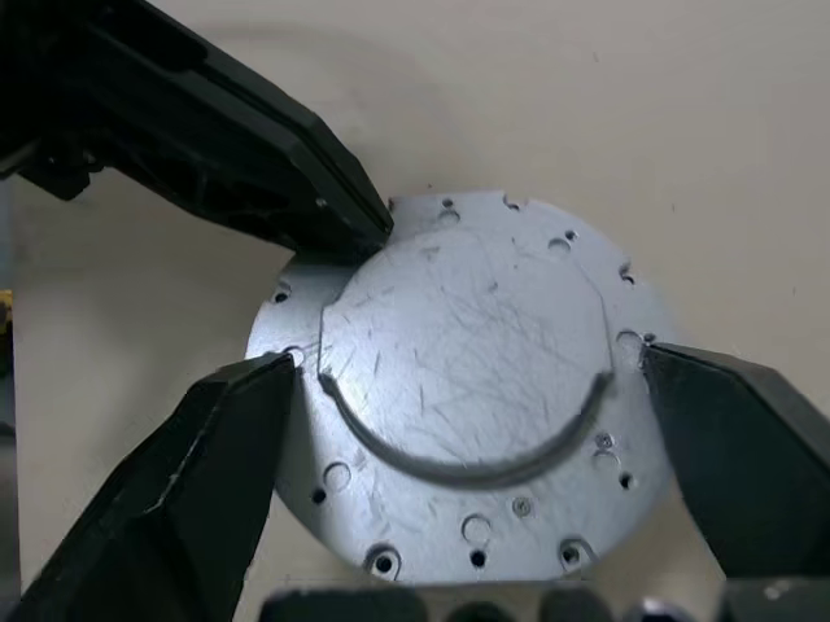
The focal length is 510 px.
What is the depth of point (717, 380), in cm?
7.8
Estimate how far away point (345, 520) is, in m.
0.087
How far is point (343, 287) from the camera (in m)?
0.108
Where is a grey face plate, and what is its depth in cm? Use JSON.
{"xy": [474, 437], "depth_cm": 8.8}
